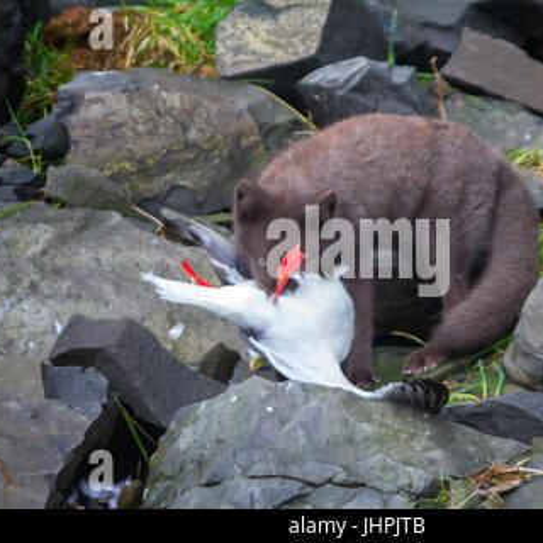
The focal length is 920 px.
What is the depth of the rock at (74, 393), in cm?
340.2
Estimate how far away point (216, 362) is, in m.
4.30
